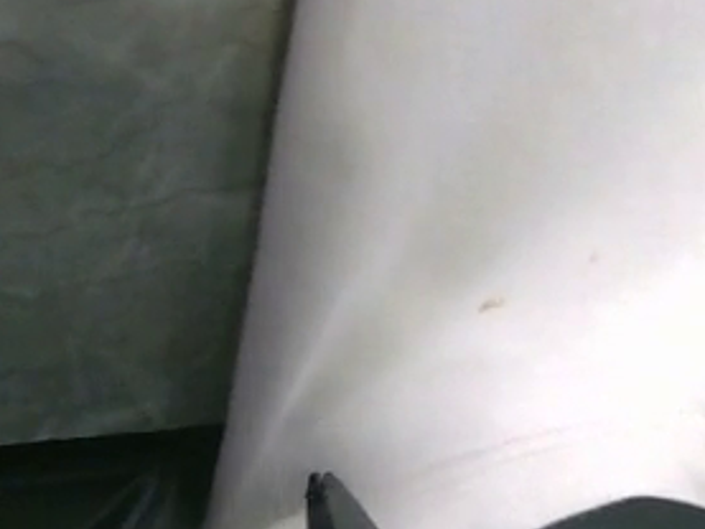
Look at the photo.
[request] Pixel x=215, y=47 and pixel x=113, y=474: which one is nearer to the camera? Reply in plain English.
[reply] Pixel x=215, y=47 sits closer.
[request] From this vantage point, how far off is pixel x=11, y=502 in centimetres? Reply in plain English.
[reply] Somewhere near 13.6 centimetres.
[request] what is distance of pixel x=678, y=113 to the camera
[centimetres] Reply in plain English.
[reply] 14.9 centimetres, roughly.
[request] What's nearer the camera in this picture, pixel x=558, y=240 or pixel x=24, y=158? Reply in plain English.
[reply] Pixel x=24, y=158 is closer.
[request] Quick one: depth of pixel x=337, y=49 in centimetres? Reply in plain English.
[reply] Depth: 11.8 centimetres.
